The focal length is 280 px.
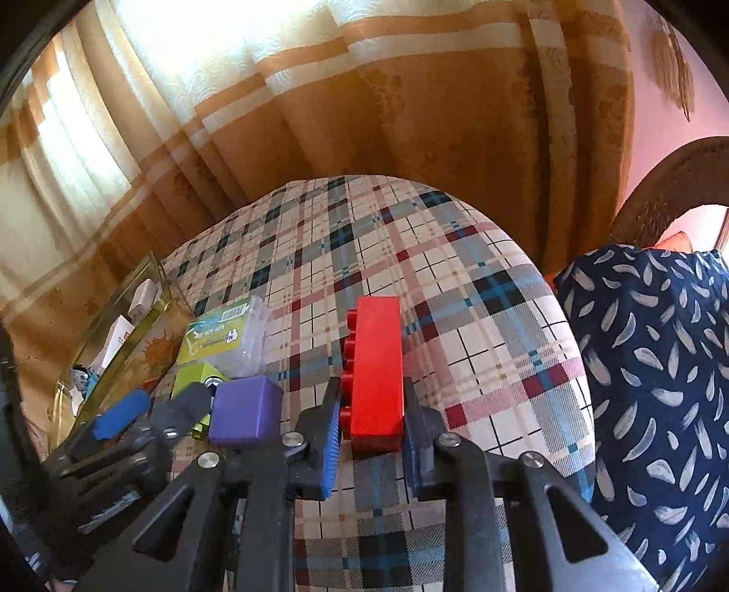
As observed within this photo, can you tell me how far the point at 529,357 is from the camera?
109 millimetres

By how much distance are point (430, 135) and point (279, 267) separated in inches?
10.87

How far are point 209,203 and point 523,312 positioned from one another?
0.653m

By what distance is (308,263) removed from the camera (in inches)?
8.68

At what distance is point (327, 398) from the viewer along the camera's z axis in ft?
0.325

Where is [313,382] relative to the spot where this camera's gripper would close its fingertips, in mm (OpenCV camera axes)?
(-31, 2, 22)

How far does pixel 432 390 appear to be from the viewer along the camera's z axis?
119 mm

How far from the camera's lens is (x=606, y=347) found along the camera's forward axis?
0.163 metres

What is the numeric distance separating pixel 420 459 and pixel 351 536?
0.199ft

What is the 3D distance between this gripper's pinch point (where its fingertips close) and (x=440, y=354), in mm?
38

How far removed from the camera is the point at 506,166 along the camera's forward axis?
0.324m

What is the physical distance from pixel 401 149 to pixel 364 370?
0.342m

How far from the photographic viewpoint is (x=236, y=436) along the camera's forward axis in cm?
12.4

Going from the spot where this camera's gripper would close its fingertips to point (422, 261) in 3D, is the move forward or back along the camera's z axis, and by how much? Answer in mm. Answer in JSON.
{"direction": "forward", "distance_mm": 40}

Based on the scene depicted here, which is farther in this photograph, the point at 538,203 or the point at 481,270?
the point at 538,203

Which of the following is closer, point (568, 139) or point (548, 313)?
point (548, 313)

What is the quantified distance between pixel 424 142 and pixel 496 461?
38.4cm

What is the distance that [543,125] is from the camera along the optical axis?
0.233 metres

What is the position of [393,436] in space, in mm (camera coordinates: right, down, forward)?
(9, 43, 91)

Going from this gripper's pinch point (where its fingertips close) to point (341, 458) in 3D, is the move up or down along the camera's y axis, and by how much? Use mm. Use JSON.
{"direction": "down", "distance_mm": 30}

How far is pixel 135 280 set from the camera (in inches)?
11.80

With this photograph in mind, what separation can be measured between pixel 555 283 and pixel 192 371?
327mm

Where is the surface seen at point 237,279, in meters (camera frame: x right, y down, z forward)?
(-0.128, -0.034, 0.254)

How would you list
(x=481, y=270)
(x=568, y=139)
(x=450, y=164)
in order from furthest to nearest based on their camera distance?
(x=450, y=164)
(x=568, y=139)
(x=481, y=270)

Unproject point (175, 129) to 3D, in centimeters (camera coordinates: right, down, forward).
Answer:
(-40.2, -38.6, 38.5)

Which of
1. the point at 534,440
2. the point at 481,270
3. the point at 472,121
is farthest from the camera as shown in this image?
the point at 472,121
